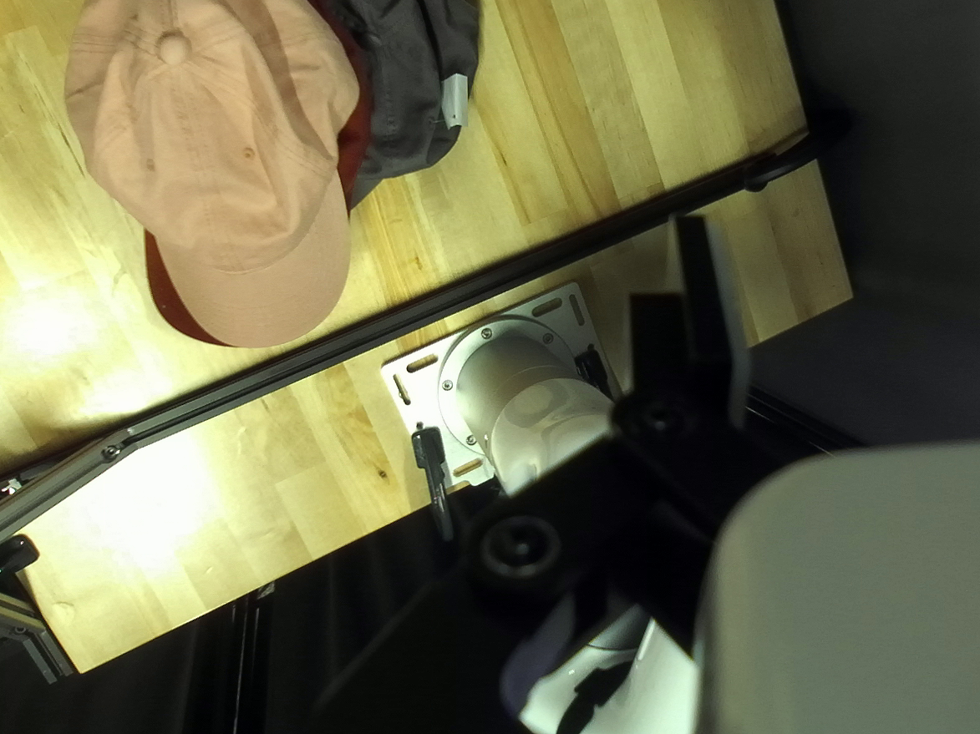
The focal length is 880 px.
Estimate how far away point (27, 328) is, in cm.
63.6
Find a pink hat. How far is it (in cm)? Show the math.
Location: (209, 68)
Edges: (120, 202), (340, 45)
Span in pixels = sqrt((340 - 120)^2 + (202 - 45)^2) = 270 px
Real span: about 16.6 cm
Distance from the camera = focal length * real span / span in pixels = 880 * 16.6 / 270 = 54.1 cm
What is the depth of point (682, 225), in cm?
13.6
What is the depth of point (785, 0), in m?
0.778
